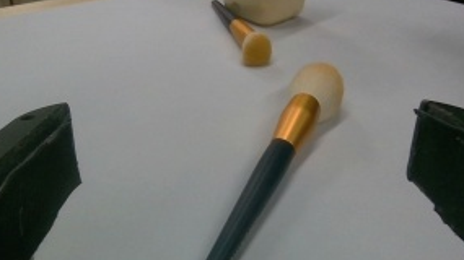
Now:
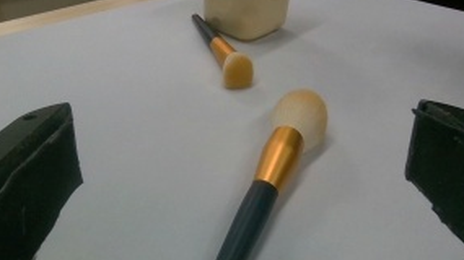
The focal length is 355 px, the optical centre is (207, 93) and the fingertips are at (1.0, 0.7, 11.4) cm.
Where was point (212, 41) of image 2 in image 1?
[231, 23]
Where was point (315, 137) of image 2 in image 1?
[331, 107]
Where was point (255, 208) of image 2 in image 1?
[273, 162]
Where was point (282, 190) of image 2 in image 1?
[299, 151]
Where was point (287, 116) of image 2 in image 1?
[305, 84]
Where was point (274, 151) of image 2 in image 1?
[293, 114]
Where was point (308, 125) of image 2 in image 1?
[325, 95]
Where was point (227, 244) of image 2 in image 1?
[239, 205]
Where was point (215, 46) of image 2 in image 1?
[234, 27]
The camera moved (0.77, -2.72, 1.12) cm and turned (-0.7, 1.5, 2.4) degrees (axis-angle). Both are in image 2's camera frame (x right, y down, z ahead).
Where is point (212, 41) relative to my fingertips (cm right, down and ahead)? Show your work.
In image 1: (231, 23)
Lens distortion: small
With the camera's turn undone = (231, 23) rotated by (0.7, -1.5, -2.4) degrees = (219, 18)
Parallax in y = 18 - 41 = -23 px
Pixels from centre = 18 - 93 = -75 px
Depth = (focal length * move down - pixels from centre * move ahead) / parallax = (355 * (-2.72) - (-75) * 1.12) / (-23) = (-965.6 - (-84)) / (-23) = -881.6 / (-23) = 38.3 cm
Right of the camera = (x - centre x) * depth / focal length = (212 - 207) * 38.3 / 355 = 0.5 cm
Down from the camera = (y - centre y) * depth / focal length = (41 - 93) * 38.3 / 355 = -5.6 cm
Offset = (right, down, depth) - fingertips = (0.5, -5.6, 38.3) - (1.0, 0.7, 11.4) = (-0.5, -6.3, 26.9) cm
Between the fingers? no
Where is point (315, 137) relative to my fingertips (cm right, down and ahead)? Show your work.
In image 1: (331, 107)
Lens distortion: small
With the camera's turn undone = (331, 107) rotated by (0.7, -1.5, -2.4) degrees = (321, 98)
Parallax in y = 98 - 137 = -39 px
Pixels from centre = 98 - 93 = 5 px
Depth = (focal length * move down - pixels from centre * move ahead) / parallax = (355 * (-2.72) - 5 * 1.12) / (-39) = (-965.6 - 5.6) / (-39) = -971.2 / (-39) = 24.9 cm
Right of the camera = (x - centre x) * depth / focal length = (315 - 207) * 24.9 / 355 = 7.6 cm
Down from the camera = (y - centre y) * depth / focal length = (137 - 93) * 24.9 / 355 = 3.1 cm
Offset = (right, down, depth) - fingertips = (7.6, 3.1, 24.9) - (1.0, 0.7, 11.4) = (6.6, 2.4, 13.5) cm
Between the fingers? no
